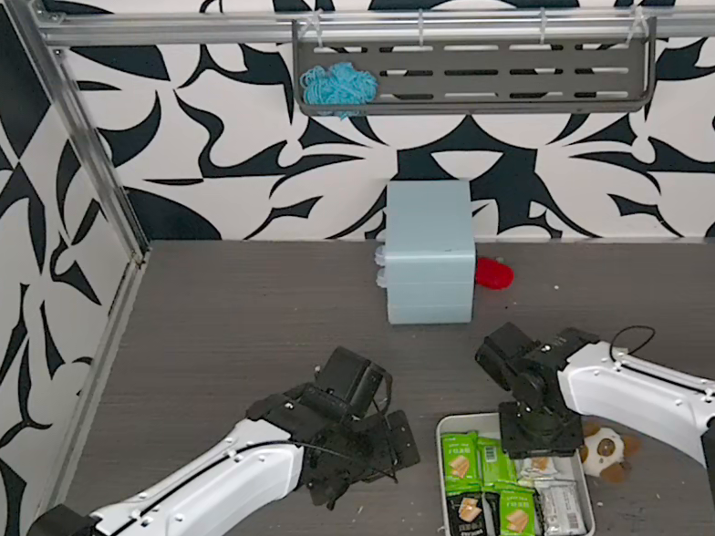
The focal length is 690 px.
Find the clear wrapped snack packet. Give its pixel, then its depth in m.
(560, 501), 0.890 m
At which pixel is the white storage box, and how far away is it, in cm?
(449, 423), 95.1 cm
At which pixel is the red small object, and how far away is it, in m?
(497, 276), 1.170 m
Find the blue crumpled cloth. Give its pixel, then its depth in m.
(341, 83), 0.921 m
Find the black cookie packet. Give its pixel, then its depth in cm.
(474, 519), 87.6 cm
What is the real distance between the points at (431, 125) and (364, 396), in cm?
54.3
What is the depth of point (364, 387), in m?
0.709
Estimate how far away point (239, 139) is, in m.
1.107
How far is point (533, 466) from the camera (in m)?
0.917
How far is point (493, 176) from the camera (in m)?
1.155
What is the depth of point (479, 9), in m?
0.940
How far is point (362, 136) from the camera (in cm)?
110.9
